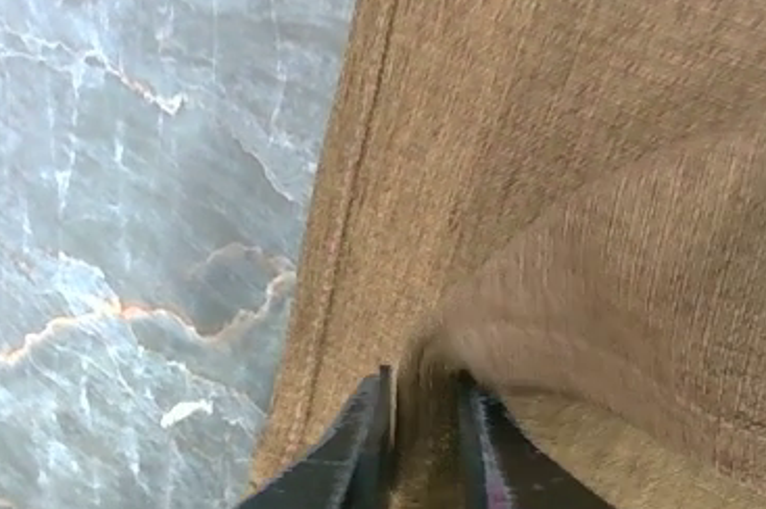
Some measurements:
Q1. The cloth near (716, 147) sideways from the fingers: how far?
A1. To line the gripper up with the cloth, it needs to move 4.7 cm to the right.

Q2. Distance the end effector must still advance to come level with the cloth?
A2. Looking down the gripper's axis, the fingertips are behind the cloth by 2.0 cm.

